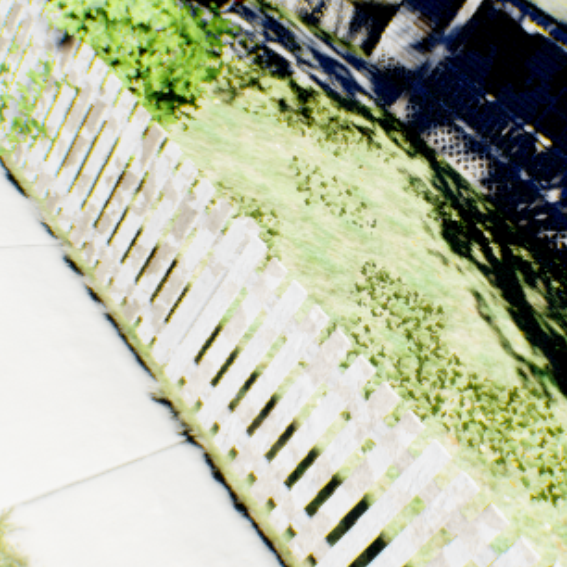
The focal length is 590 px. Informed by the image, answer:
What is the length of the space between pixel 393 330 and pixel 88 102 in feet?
12.5

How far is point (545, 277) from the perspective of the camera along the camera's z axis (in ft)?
39.7

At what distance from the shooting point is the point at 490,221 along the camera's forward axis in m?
13.2

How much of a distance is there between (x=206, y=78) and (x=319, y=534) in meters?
3.76

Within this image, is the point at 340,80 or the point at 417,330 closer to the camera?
the point at 417,330

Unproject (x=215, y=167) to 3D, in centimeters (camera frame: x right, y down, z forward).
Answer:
(-76, -143, 732)

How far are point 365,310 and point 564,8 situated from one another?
1943 centimetres

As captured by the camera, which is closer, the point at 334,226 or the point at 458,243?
the point at 334,226

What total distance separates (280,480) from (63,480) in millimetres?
1137

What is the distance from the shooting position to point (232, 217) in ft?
21.5

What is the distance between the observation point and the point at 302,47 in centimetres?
1674

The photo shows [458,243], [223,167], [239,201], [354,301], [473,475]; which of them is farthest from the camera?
[458,243]

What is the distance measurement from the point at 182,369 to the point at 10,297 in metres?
1.13

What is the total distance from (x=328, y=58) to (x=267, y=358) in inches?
587

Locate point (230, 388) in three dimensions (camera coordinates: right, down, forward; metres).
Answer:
(-0.29, 0.63, 3.82)

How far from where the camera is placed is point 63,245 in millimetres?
4650

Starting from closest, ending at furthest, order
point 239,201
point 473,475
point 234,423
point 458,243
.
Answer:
point 234,423, point 473,475, point 239,201, point 458,243

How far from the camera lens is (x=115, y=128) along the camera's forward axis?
4318 millimetres

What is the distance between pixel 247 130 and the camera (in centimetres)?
891

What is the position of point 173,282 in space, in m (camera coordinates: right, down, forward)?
(-0.68, -0.02, 4.07)

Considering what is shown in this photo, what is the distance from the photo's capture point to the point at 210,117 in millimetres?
8494

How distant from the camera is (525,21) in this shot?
17425 millimetres
